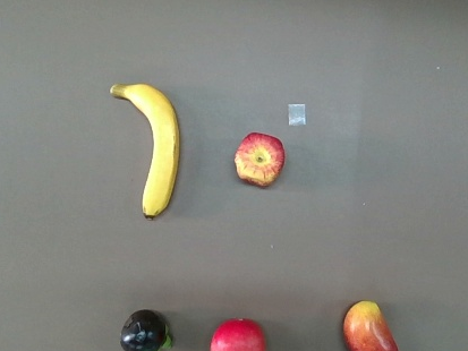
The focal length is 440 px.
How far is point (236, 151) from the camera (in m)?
0.63
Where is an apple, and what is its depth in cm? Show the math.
Position in the image: (261, 160)
Endpoints: (251, 183), (267, 135)
Size in the image = √((267 - 251)² + (183 - 135)²) = 51 px
Actual size ≈ 6.7 cm
Depth = focal length × actual size / size in the image = 440 × 6.7 / 51 = 57.8 cm
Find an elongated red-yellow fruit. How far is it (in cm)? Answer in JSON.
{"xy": [369, 341], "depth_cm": 59.1}
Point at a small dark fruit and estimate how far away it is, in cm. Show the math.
Position in the image: (144, 333)
Endpoints: (120, 333), (170, 333)
Size in the image = 170 - 120 = 50 px
Actual size ≈ 6.6 cm
Depth = focal length × actual size / size in the image = 440 × 6.6 / 50 = 58.1 cm
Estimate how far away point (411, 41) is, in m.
0.63
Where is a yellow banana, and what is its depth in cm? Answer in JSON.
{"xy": [160, 148], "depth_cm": 59.0}
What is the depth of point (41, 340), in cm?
63.1
